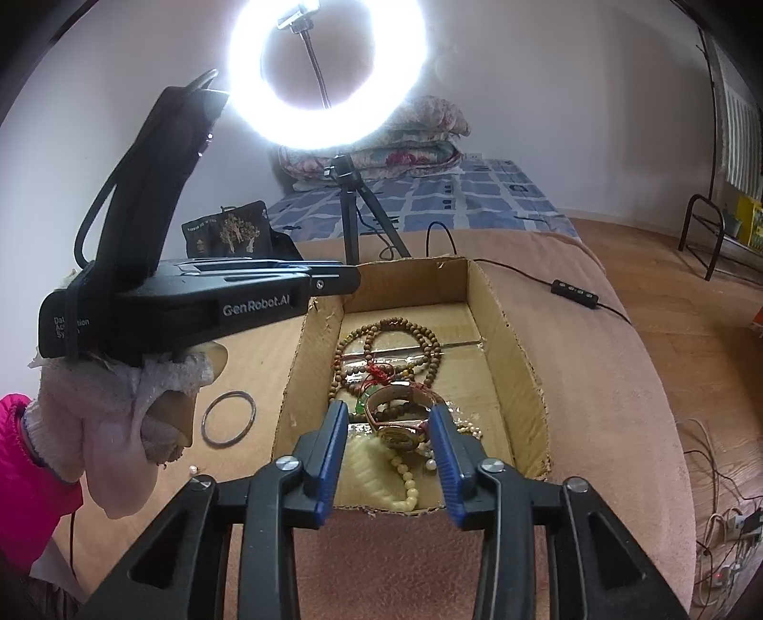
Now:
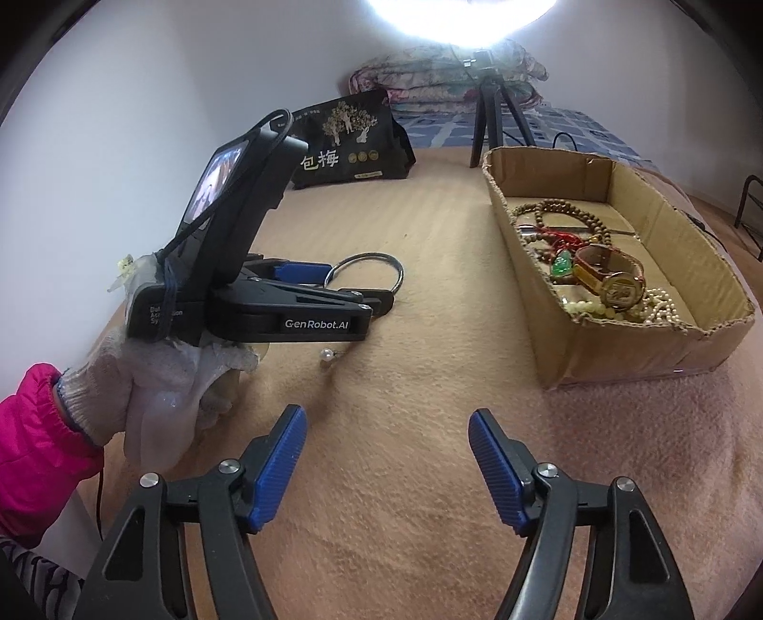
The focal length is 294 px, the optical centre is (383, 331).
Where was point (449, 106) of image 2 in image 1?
[372, 171]
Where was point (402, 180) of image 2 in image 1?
hidden
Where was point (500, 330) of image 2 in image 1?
hidden
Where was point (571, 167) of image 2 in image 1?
[422, 274]
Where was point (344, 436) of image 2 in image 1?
hidden
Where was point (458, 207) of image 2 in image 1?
hidden
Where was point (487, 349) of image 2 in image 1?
hidden
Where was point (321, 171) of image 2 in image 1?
hidden
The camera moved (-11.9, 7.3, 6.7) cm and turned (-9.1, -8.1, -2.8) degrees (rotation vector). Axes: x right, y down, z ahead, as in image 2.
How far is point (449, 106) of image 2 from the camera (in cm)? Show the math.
Match in image 1: (372, 171)
Lens distortion: too large to triangulate
Depth by eye ≈ 83.1 cm
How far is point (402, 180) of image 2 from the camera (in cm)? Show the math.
Match in image 1: hidden, so can't triangulate
Depth by eye ≈ 39.0 cm
